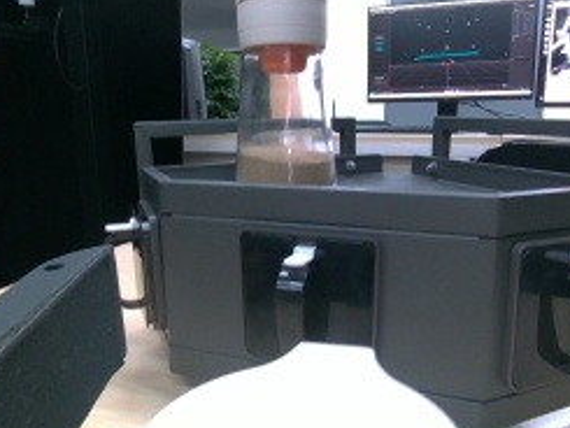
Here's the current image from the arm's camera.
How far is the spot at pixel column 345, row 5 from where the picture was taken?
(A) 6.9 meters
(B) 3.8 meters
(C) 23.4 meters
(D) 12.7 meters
(B)
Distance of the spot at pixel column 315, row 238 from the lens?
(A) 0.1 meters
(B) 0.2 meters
(B)
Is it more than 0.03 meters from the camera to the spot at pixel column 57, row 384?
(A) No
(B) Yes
(B)
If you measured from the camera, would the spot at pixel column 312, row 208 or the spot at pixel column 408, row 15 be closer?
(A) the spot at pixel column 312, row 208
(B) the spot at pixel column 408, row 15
(A)
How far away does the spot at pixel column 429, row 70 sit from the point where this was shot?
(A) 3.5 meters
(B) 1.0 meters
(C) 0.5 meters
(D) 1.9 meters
(D)
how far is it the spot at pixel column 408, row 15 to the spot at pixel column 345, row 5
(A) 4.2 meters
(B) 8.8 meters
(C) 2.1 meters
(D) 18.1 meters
(C)
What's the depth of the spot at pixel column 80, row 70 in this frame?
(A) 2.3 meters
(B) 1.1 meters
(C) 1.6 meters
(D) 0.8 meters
(C)
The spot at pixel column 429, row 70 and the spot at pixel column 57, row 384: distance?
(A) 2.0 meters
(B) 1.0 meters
(A)
